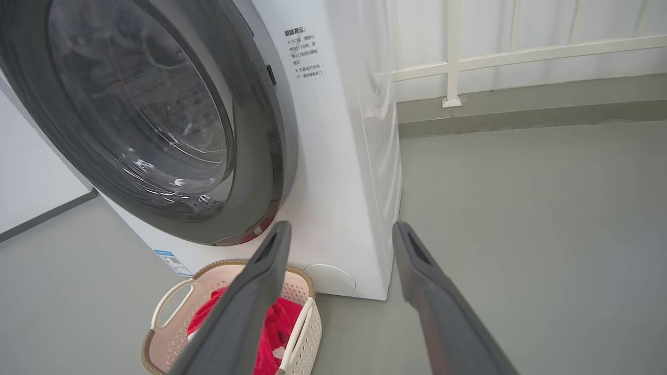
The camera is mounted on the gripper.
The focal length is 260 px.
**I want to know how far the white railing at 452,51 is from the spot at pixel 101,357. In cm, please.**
approx. 151.3 centimeters

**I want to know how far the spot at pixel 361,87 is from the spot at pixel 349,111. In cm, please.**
approx. 6.8 centimeters

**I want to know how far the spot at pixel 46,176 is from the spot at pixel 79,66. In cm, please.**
approx. 168.1 centimeters

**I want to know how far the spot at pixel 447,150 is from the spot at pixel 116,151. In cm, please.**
approx. 102.3 centimeters

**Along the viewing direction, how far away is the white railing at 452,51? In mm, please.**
approx. 997 millimeters

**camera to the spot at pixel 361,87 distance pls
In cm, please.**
approx. 34.4 centimeters

